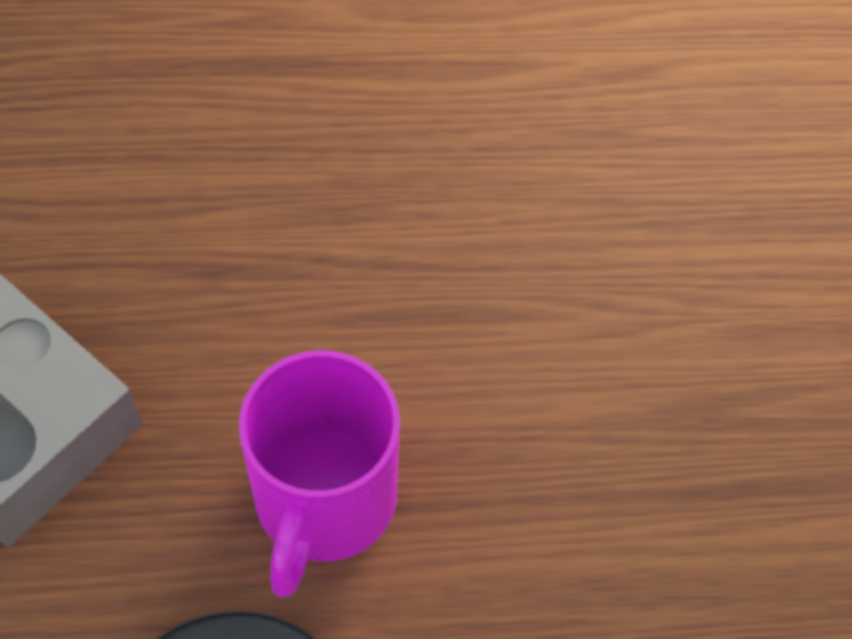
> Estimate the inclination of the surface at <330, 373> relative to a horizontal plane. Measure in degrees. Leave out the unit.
90
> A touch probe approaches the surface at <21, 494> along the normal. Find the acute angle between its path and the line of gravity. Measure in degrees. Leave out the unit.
89
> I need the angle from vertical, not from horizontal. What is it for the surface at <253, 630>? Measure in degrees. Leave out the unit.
64
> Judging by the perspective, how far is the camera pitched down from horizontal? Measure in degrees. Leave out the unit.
61
